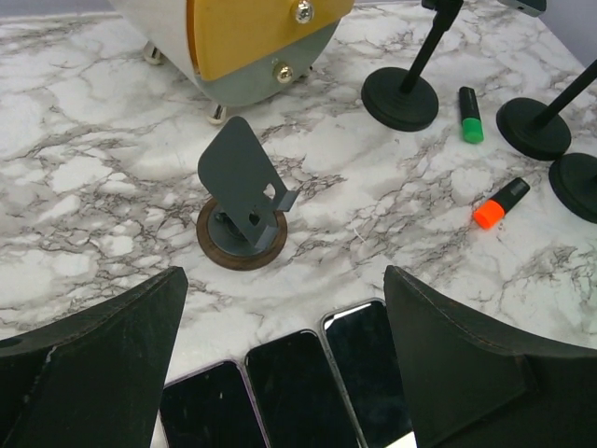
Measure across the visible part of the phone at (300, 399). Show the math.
Physical span ≈ 7.0 cm
Edges: (260, 414), (337, 386)
Span in the image = √((337 - 260)² + (414 - 386)²) = 82 px
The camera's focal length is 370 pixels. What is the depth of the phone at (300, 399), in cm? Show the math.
Depth = focal length × physical span / span in the image = 370 × 7.0 / 82 = 31.6 cm
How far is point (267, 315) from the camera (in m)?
0.35
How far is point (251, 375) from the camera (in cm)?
31.3
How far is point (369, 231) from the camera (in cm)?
41.3
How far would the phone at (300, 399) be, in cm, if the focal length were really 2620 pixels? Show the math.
Depth = focal length × physical span / span in the image = 2620 × 7.0 / 82 = 223.7 cm
